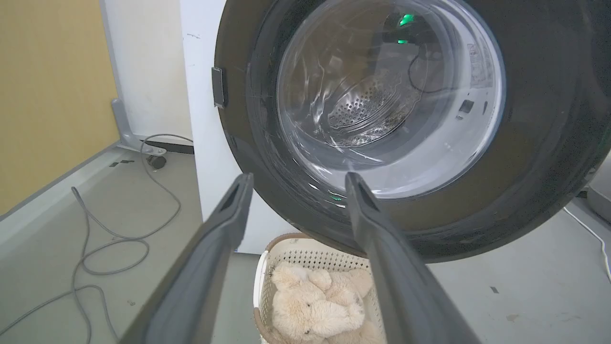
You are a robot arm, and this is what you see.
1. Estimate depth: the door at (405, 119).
Roughly 48.5cm from the viewpoint.
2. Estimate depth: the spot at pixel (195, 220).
Roughly 76.3cm from the viewpoint.
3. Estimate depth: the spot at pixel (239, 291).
Roughly 58.5cm from the viewpoint.
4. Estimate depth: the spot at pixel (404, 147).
Roughly 48.3cm from the viewpoint.
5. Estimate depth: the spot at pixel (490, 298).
Roughly 64.4cm from the viewpoint.
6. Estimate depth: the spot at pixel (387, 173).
Roughly 50.1cm from the viewpoint.
